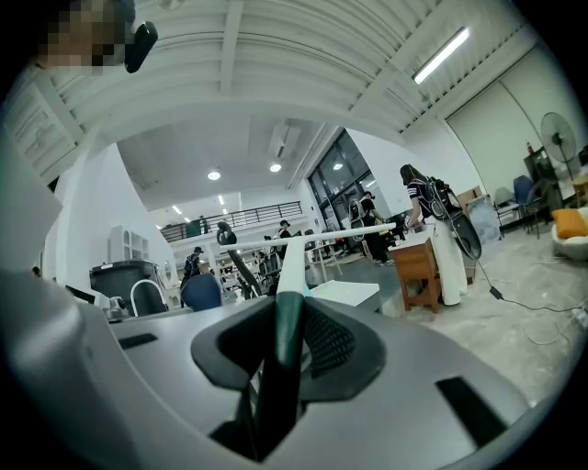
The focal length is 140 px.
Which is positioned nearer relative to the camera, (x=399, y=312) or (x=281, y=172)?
(x=399, y=312)

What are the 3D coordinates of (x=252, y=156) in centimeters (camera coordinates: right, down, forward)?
(-174.6, -328.2, 549.1)

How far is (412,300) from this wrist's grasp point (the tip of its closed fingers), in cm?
183.7

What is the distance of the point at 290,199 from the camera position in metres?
7.628

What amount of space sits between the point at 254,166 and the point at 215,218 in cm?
312.5

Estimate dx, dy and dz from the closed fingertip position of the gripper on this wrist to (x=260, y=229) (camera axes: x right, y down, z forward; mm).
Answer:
(-1542, -185, 6524)

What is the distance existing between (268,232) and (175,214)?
4.910 meters

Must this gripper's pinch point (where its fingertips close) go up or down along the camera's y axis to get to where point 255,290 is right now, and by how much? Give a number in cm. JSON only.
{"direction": "down", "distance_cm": 30.3}

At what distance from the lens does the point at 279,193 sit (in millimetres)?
7534

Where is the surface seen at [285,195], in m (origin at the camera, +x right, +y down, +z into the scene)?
(-0.395, -1.998, 7.582)

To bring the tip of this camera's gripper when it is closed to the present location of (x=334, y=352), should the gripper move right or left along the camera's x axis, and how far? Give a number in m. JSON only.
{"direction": "right", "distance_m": 0.030}

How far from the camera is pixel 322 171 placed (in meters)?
6.031

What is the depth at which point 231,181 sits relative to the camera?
6303 mm

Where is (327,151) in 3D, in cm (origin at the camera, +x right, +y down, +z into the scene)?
(150.6, -342.4, 537.3)

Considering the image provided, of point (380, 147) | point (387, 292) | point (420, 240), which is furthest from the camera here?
point (380, 147)

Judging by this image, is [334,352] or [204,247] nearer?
[334,352]

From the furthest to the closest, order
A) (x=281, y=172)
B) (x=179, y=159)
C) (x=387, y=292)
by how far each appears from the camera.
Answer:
(x=281, y=172) → (x=179, y=159) → (x=387, y=292)

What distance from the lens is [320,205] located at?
6.604 m

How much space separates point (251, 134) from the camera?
14.743 feet

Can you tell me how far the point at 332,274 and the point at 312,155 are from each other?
16.594 feet

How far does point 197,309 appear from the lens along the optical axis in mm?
1136

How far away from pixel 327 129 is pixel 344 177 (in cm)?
192.8

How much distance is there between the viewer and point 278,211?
23.590 ft

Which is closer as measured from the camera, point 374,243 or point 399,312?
point 399,312

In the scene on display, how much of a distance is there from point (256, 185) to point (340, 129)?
4899mm

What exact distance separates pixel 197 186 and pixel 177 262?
366.5 centimetres

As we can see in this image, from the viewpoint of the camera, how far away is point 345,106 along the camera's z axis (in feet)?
5.443
